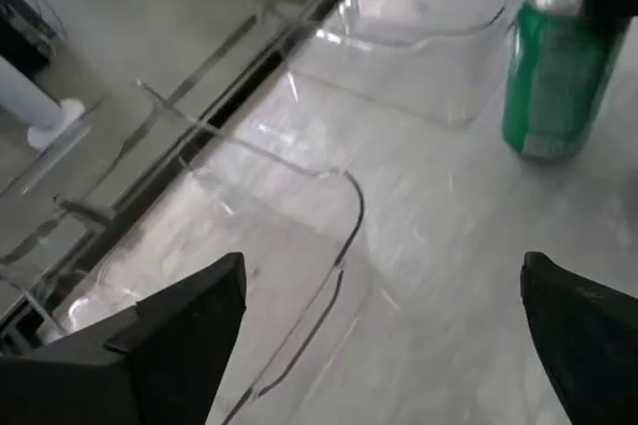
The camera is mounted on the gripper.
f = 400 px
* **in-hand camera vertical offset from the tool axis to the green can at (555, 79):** Up by 44 mm
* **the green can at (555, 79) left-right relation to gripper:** Right
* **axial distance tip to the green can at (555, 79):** 166 mm
